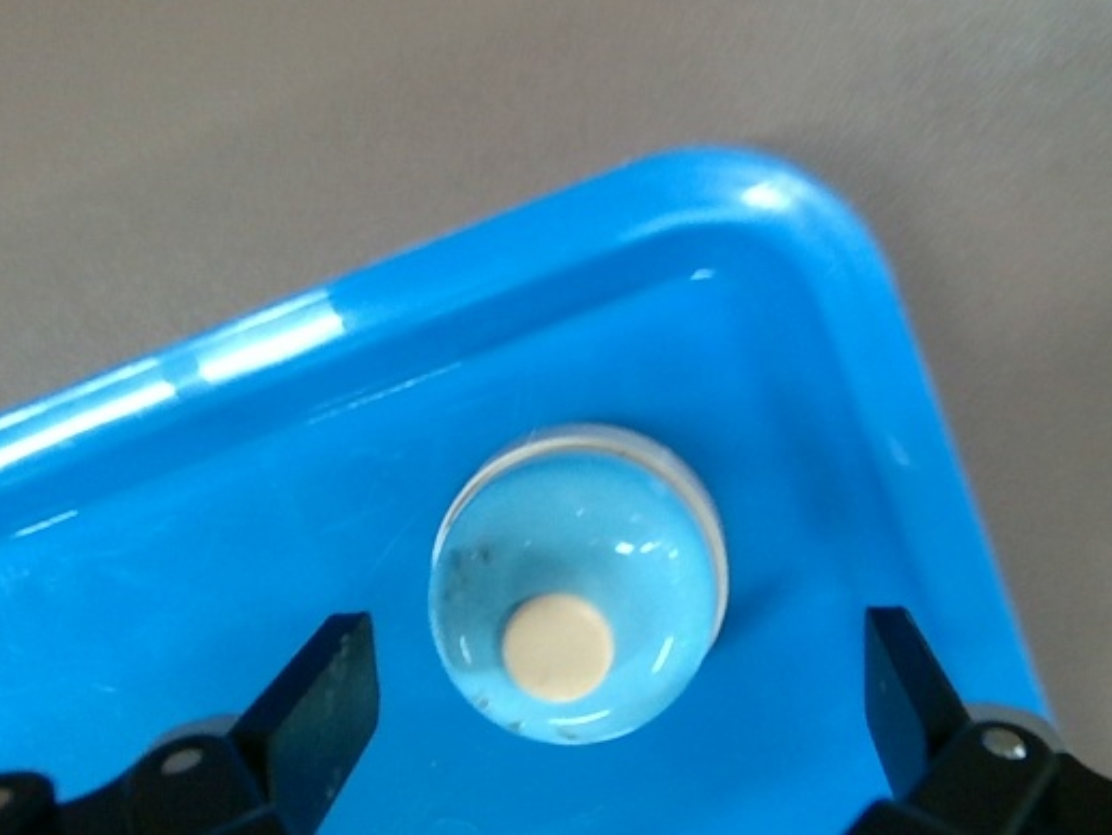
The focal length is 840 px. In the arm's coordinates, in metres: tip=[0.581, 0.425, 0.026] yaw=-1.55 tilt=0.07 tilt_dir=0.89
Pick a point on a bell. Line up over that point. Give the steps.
Bell: at (577, 584)
Spot straight below the gripper: (619, 625)
Gap right in the picture ~ -0.007 m
Gap up in the picture ~ 0.012 m
Picture right, in the arm's axes = (cos(yaw), sin(yaw)) = (cos(-1.55), sin(-1.55)) = (0.021, -1.000)
Picture up, in the arm's axes = (-sin(yaw), cos(yaw)) = (1.000, 0.021)
Move = gap right * picture right + gap up * picture up = -0.007 * (0.021, -1.000) + 0.012 * (1.000, 0.021) = (0.012, 0.007) m
Goal = tip + move = (0.581, 0.425) + (0.012, 0.007) = (0.593, 0.432) m
Distance to move = sqrt(0.012**2 + 0.007**2) = 0.014 m
Lined up already (within 0.02 m)? 0.014 < 0.02, so yes
